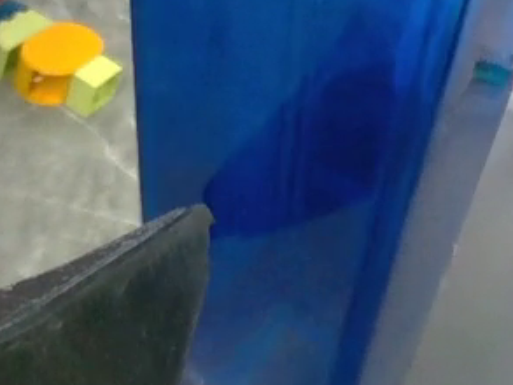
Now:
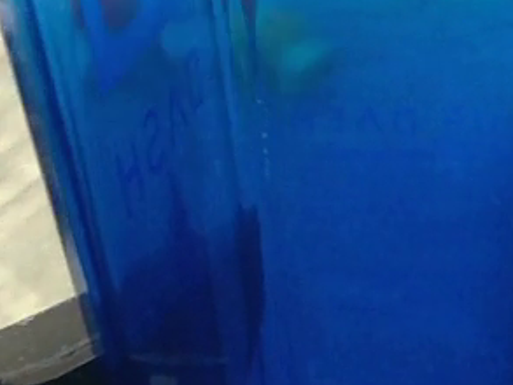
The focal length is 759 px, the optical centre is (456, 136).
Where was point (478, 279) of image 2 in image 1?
moved
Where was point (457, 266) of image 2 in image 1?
moved
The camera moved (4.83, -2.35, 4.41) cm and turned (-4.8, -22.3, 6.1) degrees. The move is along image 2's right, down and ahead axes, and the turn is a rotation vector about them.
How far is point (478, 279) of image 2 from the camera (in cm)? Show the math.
Same point in image 1: it moved, so can't triangulate
Depth by eye ≈ 6.8 cm
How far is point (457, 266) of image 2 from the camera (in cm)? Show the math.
Same point in image 1: it moved, so can't triangulate
Depth by eye ≈ 6.7 cm
